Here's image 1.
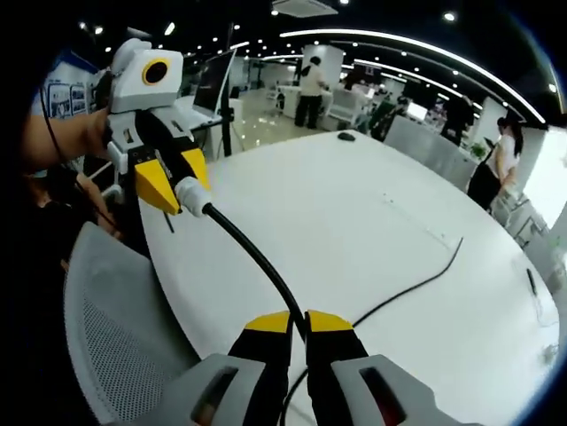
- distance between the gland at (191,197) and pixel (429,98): 150.8 inches
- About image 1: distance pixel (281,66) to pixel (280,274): 245.0 inches
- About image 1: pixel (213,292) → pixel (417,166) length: 41.0 inches
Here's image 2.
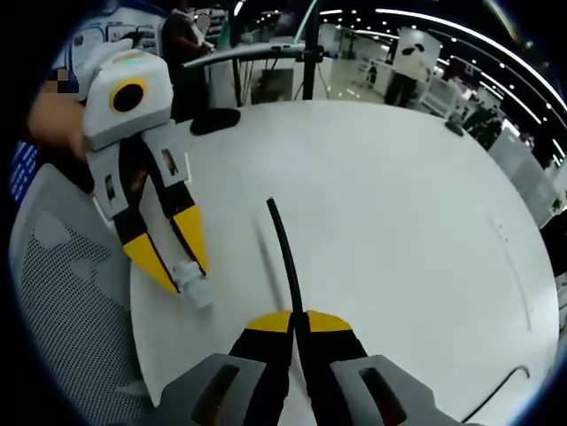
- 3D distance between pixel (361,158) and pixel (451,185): 7.7 inches
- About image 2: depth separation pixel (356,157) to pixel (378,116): 4.7 inches
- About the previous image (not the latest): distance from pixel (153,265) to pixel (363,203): 21.0 inches
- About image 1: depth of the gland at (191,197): 4.2 inches
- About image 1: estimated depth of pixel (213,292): 10.8 inches
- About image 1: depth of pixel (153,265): 11.6 inches
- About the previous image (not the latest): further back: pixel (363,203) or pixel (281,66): pixel (281,66)
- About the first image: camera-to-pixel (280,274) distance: 12.4 inches
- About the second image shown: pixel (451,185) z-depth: 10.0 inches
